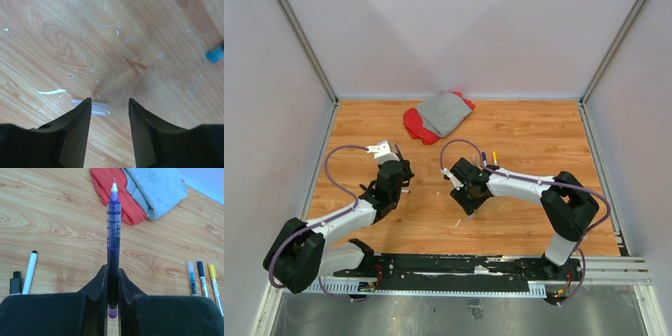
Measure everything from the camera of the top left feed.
Find: distance between gripper tips and the blue cap at pixel (x=214, y=54).
(A) 111 millimeters
(B) 184 millimeters
A
